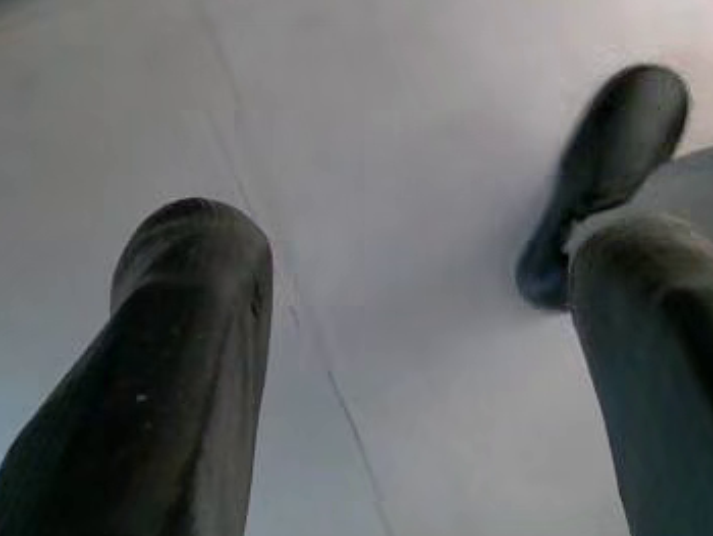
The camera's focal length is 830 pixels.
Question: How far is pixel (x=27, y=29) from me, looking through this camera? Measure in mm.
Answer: approx. 578mm

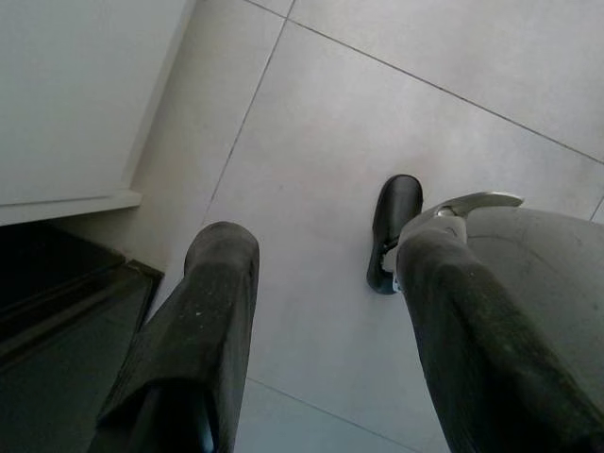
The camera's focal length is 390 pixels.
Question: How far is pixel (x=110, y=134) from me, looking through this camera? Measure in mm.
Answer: approx. 473mm

